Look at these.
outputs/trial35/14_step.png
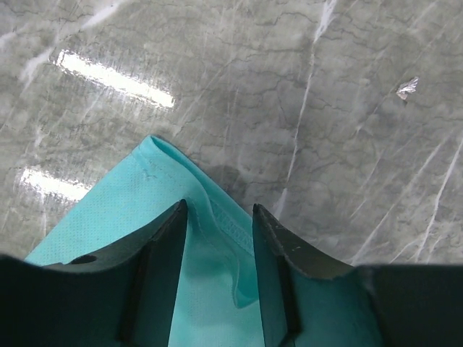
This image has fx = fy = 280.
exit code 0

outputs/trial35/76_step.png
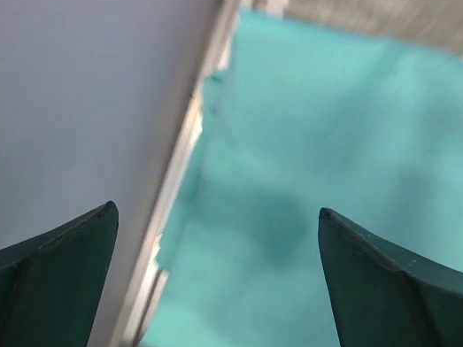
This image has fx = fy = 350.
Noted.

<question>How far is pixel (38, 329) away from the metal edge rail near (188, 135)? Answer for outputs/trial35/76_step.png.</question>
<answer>17.4 cm.</answer>
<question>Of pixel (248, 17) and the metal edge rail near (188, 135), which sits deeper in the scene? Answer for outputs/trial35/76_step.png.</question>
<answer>The metal edge rail near (188, 135).</answer>
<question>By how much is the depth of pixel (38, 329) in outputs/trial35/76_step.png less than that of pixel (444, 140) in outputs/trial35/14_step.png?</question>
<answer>7.2 cm.</answer>
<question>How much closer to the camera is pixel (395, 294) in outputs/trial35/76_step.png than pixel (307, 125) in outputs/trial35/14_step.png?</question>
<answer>7.3 cm.</answer>
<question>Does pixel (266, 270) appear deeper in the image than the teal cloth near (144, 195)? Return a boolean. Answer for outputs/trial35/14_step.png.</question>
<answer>False</answer>
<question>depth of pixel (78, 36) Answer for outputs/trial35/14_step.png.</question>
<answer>13.1 cm.</answer>
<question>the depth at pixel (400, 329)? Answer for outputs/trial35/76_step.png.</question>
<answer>7.6 cm.</answer>
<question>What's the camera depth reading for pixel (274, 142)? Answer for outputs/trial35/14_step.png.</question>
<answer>15.2 cm.</answer>
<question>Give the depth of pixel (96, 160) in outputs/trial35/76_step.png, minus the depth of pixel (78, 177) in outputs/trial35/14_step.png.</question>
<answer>3.3 cm.</answer>
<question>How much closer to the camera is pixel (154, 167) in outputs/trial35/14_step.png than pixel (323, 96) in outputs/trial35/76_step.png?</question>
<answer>5.5 cm.</answer>
